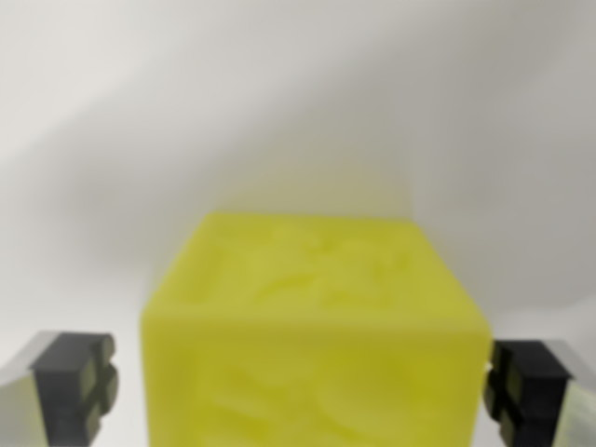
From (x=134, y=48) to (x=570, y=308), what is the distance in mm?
128

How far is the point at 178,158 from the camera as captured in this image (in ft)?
0.38

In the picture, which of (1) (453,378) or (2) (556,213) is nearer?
(1) (453,378)

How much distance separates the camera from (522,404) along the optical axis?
9.1 cm

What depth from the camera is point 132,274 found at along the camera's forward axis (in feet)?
0.41

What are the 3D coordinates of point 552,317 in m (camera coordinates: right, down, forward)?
(0.067, 0.025, 0.128)

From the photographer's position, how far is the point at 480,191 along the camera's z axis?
0.12 meters

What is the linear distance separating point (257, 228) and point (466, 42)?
0.06 metres

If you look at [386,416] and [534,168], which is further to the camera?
[534,168]

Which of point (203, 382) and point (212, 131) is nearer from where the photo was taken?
point (203, 382)

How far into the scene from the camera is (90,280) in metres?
0.12

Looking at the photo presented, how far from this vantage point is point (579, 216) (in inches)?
4.74

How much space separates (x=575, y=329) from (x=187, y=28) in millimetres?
126

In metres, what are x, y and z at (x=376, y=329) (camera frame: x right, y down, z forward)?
(0.011, 0.017, 0.076)

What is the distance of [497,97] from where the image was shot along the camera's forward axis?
112mm

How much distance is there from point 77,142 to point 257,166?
1.72 inches

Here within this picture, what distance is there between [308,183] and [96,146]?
5.2 cm

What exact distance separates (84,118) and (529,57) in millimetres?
105

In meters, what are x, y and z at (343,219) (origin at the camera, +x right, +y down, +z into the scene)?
(0.010, -0.001, 0.120)

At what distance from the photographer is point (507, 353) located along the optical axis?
99 mm

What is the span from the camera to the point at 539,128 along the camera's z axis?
11.4 cm
